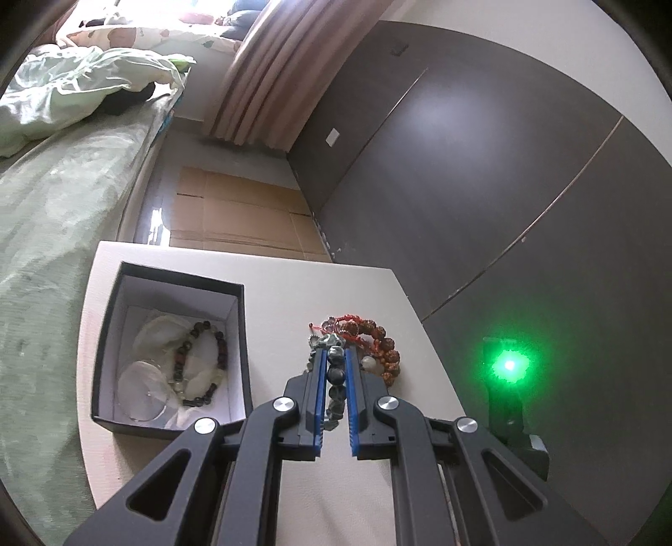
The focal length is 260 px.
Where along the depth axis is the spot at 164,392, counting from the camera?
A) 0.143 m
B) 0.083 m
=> A) 0.143 m
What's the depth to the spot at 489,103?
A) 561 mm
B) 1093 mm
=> A) 561 mm
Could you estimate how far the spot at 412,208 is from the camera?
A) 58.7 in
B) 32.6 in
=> B) 32.6 in
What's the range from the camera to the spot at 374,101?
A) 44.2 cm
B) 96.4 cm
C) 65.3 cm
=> B) 96.4 cm
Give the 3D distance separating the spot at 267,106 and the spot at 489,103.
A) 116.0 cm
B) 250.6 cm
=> A) 116.0 cm
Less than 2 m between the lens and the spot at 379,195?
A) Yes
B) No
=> A) Yes
